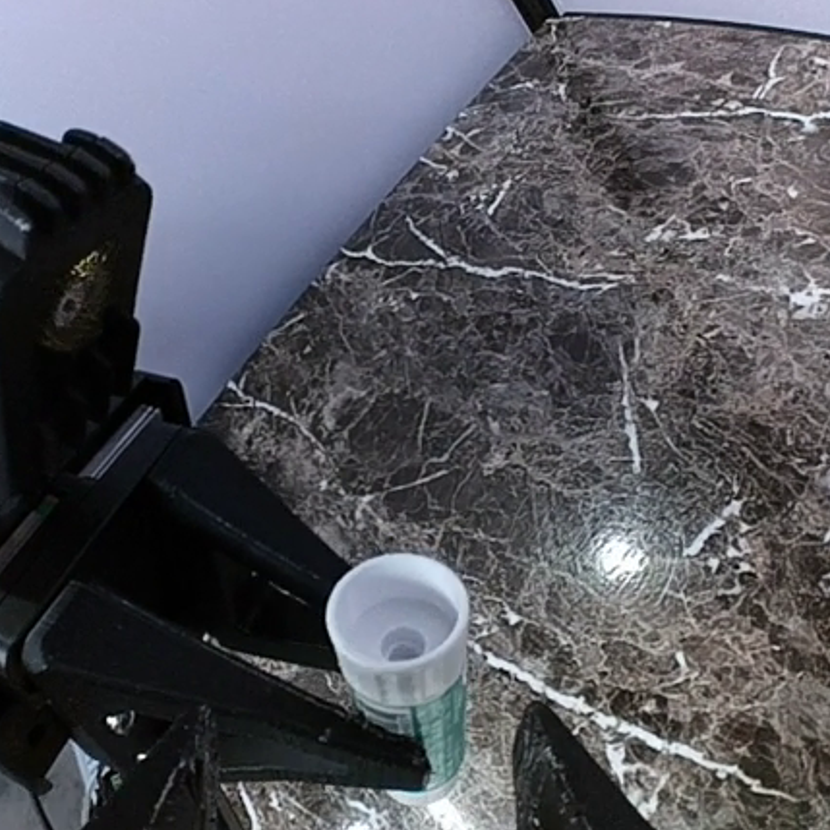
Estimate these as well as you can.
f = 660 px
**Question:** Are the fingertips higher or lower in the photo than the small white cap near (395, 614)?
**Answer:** lower

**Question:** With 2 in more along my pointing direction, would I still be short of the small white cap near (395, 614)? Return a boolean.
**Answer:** false

